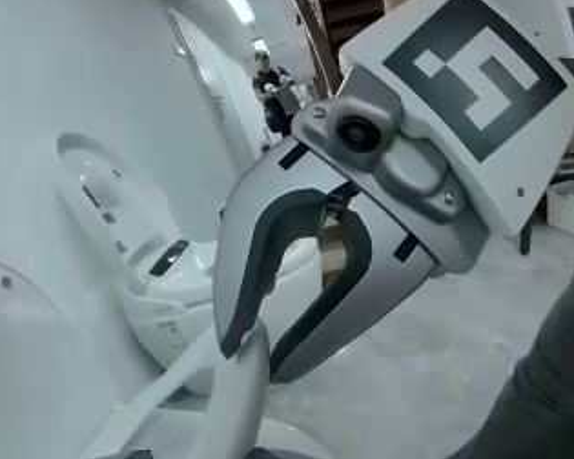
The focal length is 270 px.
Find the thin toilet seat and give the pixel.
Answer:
(201, 450)

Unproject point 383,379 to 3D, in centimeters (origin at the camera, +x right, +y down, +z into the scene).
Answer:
(31.5, 42.7, 76.5)

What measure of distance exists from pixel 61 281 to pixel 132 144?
0.79 m

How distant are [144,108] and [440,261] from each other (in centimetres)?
164.6

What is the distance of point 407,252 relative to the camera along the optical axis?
0.437 ft

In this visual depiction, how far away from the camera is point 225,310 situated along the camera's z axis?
0.446ft

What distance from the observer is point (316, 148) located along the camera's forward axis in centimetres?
13.8

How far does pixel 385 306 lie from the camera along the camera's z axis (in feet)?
0.42

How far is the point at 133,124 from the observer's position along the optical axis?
4.015 feet

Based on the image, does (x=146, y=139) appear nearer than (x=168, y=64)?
Yes

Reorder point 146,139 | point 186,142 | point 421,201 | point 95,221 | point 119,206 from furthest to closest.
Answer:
1. point 186,142
2. point 146,139
3. point 119,206
4. point 95,221
5. point 421,201

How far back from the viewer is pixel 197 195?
170.8 centimetres

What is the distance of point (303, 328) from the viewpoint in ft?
0.43

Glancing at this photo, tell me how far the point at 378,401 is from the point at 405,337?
270 mm

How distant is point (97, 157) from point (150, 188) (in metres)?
0.23

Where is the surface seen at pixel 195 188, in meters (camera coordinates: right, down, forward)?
(-0.559, -0.279, 1.724)

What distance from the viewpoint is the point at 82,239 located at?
709mm

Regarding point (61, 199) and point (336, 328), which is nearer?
point (336, 328)
